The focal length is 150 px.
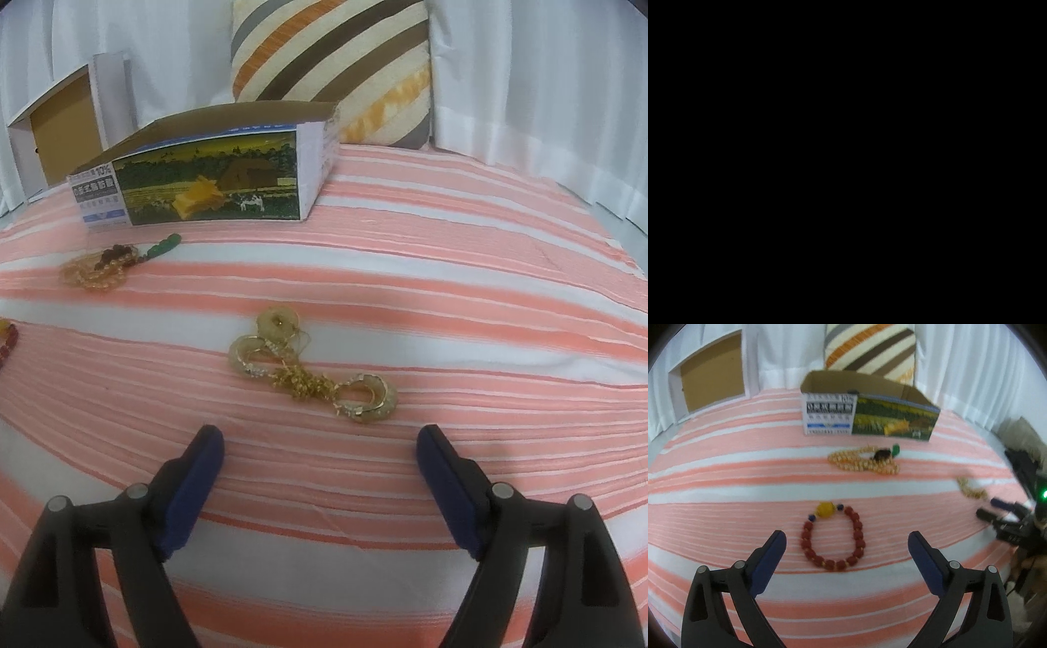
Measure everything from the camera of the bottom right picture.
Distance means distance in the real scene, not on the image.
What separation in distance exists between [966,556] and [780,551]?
210 mm

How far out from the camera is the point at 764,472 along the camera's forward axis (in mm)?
192

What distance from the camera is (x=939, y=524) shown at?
0.553 feet

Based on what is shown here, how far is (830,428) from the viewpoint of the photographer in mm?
259

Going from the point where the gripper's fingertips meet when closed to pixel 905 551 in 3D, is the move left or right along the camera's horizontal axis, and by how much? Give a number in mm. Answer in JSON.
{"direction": "right", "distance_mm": 63}

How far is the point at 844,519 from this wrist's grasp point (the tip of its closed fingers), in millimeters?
31

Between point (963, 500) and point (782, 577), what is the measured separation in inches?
10.88

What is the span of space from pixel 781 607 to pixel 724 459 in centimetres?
24.3

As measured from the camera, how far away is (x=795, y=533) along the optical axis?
0.475 feet

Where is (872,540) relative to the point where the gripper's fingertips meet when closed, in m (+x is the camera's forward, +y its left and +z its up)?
(0.019, -0.027, -0.018)

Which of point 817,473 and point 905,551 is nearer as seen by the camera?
point 905,551

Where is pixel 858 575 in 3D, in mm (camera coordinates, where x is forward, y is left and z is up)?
(124, -12, -78)

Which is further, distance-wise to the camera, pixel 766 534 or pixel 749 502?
pixel 749 502

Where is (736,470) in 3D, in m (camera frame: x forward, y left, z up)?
(0.189, 0.165, 0.028)

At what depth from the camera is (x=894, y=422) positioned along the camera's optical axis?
0.26 meters

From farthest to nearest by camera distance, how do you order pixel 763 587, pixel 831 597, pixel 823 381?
pixel 823 381 → pixel 831 597 → pixel 763 587

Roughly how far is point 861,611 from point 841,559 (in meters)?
0.05

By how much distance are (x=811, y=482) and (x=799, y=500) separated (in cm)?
3.2

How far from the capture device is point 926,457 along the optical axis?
0.27 m

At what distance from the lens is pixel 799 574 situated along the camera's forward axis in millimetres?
118

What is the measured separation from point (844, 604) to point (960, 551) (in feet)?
0.50

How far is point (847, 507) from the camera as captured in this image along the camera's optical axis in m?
0.17

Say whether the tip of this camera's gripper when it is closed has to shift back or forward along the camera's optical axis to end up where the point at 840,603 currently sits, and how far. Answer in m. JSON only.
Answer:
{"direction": "back", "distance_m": 0.025}

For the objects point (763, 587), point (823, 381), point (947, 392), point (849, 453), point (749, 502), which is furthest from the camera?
point (947, 392)

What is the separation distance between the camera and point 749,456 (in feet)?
0.69

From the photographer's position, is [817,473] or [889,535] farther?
[817,473]

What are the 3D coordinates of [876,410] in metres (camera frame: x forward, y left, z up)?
(0.239, -0.053, 0.136)
